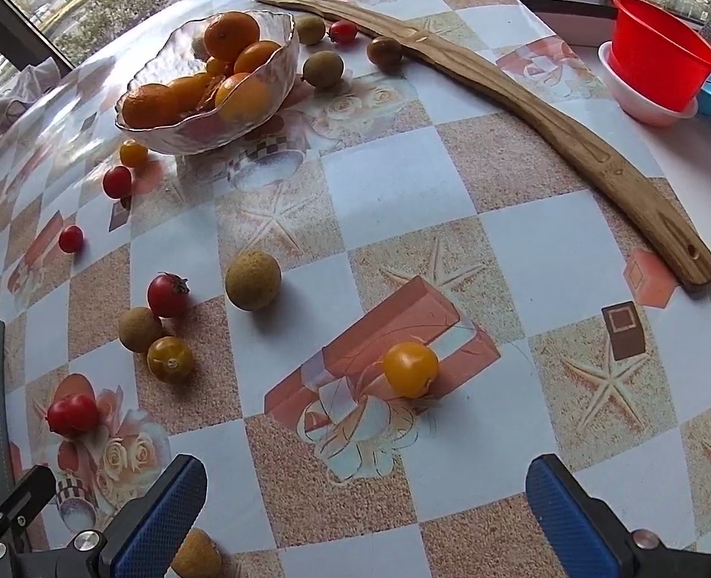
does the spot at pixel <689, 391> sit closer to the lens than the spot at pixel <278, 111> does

Yes

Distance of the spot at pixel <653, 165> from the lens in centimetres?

About 16.7 cm

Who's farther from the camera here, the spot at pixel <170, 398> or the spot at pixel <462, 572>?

The spot at pixel <170, 398>

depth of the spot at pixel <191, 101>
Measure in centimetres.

About 21.7 cm

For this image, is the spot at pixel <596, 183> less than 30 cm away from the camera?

Yes

